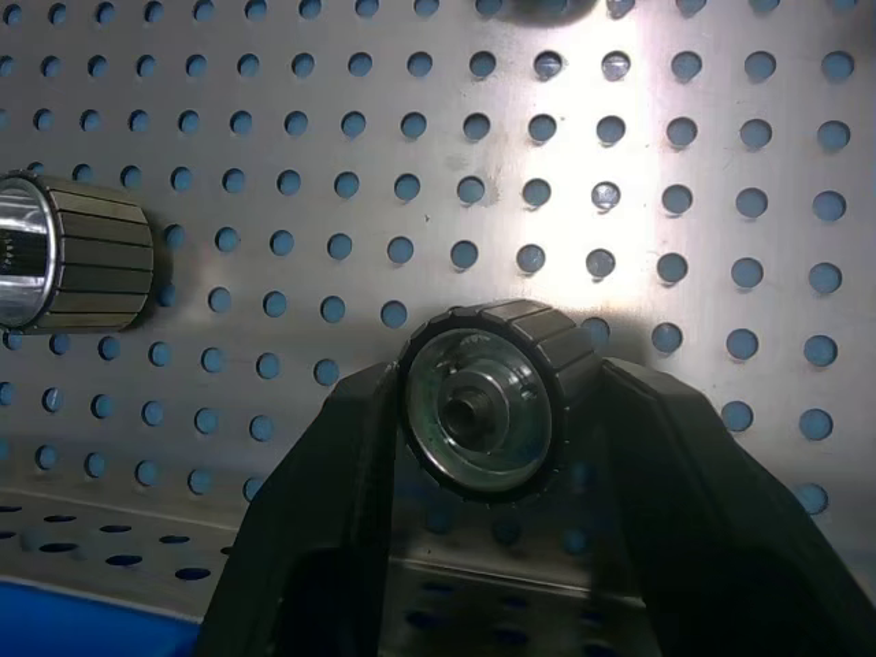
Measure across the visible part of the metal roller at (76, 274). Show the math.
Physical span ~ 3.5 cm
Endpoints: (76, 184), (76, 330)
Span in the image = 330 - 184 = 146 px
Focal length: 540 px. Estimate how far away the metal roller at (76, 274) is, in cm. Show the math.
Depth = focal length * physical span / span in the image = 540 * 3.5 / 146 = 12.9 cm
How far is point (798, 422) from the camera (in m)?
0.112
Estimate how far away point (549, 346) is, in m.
0.102
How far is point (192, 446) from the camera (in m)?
0.142
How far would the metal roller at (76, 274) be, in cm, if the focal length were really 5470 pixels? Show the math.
Depth = focal length * physical span / span in the image = 5470 * 3.5 / 146 = 131.1 cm
